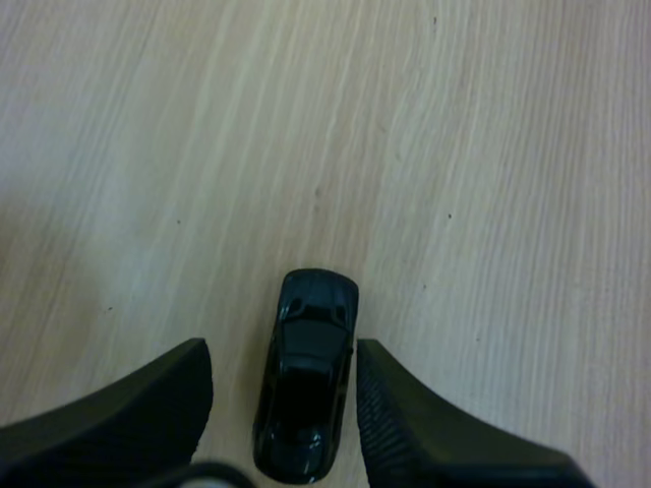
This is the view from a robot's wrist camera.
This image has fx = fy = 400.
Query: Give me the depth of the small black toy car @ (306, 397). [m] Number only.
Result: 0.121
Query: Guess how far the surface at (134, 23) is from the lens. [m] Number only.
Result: 0.160
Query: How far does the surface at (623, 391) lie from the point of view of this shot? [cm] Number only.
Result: 14.9
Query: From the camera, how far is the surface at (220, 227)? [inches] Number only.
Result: 5.9
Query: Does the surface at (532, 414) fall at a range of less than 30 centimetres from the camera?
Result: yes
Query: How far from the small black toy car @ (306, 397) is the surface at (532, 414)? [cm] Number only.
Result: 8.8
